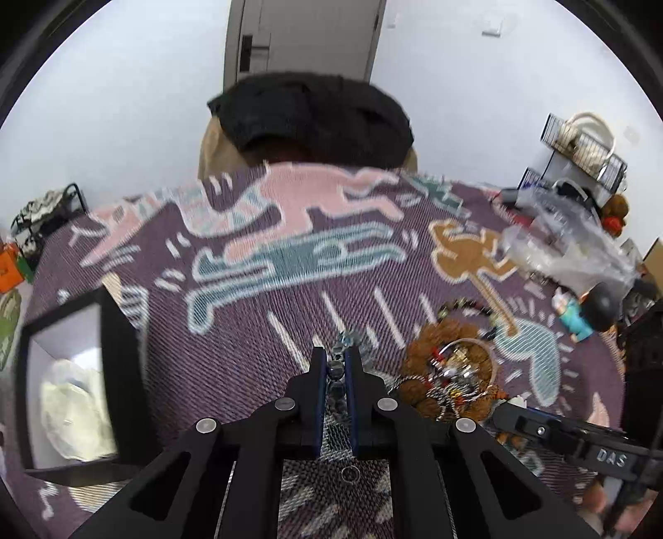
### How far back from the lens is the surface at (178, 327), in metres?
About 0.176 m.

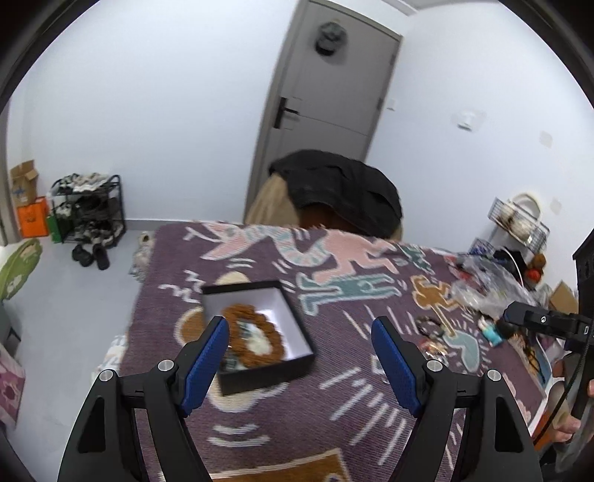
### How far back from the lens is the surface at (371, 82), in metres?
About 1.320 m.

